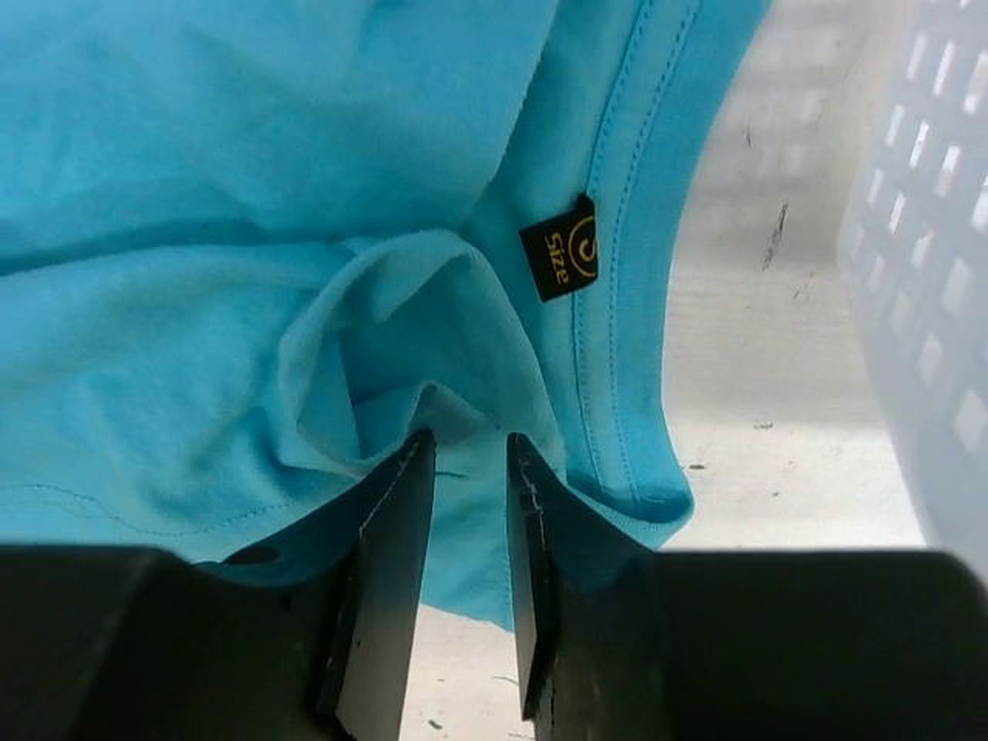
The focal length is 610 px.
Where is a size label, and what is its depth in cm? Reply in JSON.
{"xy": [559, 247], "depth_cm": 12.5}
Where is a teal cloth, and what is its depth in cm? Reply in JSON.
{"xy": [232, 186], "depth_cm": 11.7}
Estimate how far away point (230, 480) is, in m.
0.142
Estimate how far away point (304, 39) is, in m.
0.097
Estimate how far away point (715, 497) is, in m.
0.181
